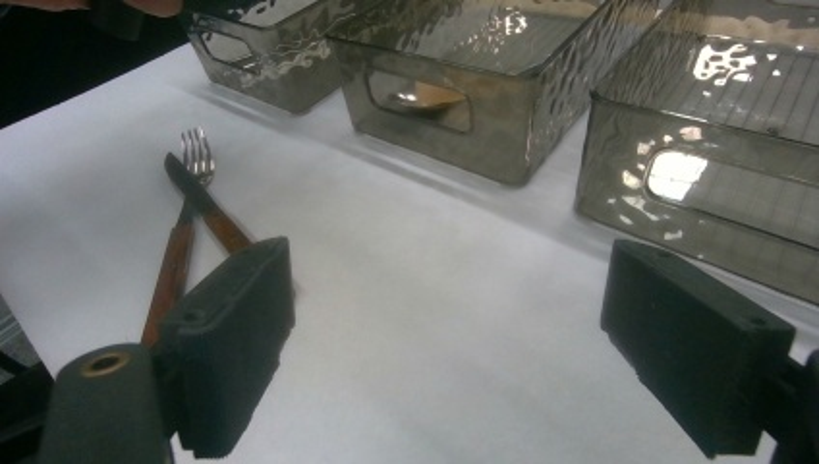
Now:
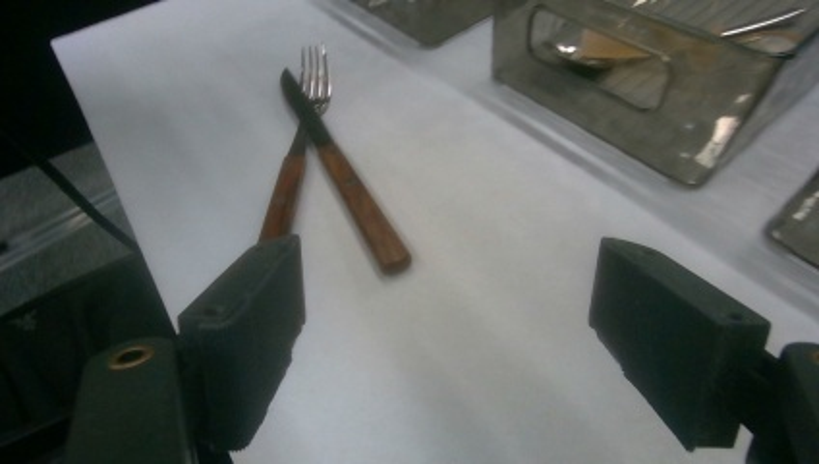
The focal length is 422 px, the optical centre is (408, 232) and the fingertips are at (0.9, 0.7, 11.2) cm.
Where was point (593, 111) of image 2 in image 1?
[436, 142]
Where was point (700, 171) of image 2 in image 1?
[519, 171]
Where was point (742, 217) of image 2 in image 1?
[558, 201]
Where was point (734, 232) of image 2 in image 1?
[553, 214]
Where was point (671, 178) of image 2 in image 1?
[502, 182]
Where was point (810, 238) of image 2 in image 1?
[603, 206]
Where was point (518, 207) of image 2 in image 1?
[384, 230]
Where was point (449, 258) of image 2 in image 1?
[329, 283]
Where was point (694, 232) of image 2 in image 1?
[524, 220]
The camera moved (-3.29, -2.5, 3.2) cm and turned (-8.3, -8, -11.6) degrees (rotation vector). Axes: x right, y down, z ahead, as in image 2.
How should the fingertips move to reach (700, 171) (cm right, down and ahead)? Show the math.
Match in image 1: (519, 171)
Lens distortion: small
Corrected for the turn = (519, 171) rotated by (8.3, 8, 11.6) degrees = (606, 134)
Disparity in x = 606 - 700 = -94 px
Pixels from centre = 606 - 408 = 198 px
Depth = (focal length * move right - pixels from centre * move ahead) / disparity = (422 * (-3.29) - 198 * 3.2) / (-94) = (-1388.38 - 633.6) / (-94) = -2021.98 / (-94) = 21.5 cm
Right of the camera ≈ 15.0 cm
Down from the camera ≈ -3.2 cm
From the fingertips = (right, down, depth) - fingertips = (15.0, -3.2, 21.5) - (0.9, 0.7, 11.2) = (14.1, -3.9, 10.3) cm
If I closed now, would that point be between the fingertips? no
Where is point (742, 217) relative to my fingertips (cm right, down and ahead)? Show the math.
Match in image 1: (558, 201)
Lens distortion: small
Corrected for the turn = (558, 201) rotated by (8.3, 8, 11.6) degrees = (641, 175)
Disparity in x = 641 - 742 = -101 px
Pixels from centre = 641 - 408 = 233 px
Depth = (focal length * move right - pixels from centre * move ahead) / disparity = (422 * (-3.29) - 233 * 3.2) / (-101) = (-1388.38 - 745.6) / (-101) = -2133.98 / (-101) = 21.1 cm
Right of the camera ≈ 16.9 cm
Down from the camera ≈ -0.8 cm
From the fingertips = (right, down, depth) - fingertips = (16.9, -0.8, 21.1) - (0.9, 0.7, 11.2) = (16.0, -1.5, 9.9) cm
If I closed now, would that point be between the fingertips? no
